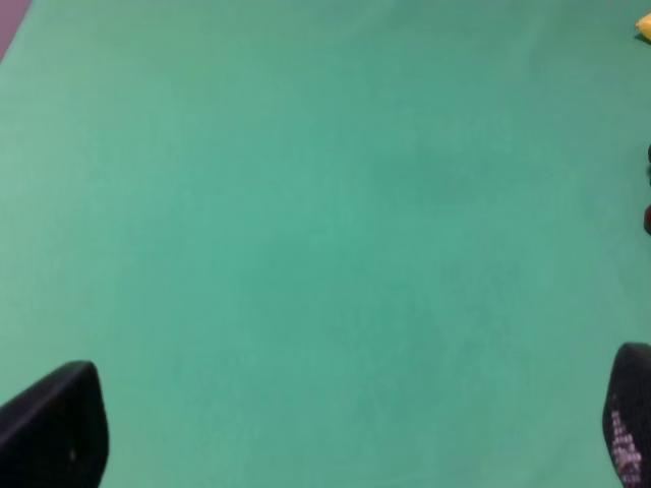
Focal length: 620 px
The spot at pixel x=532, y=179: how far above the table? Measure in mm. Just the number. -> 0
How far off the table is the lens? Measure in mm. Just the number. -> 352
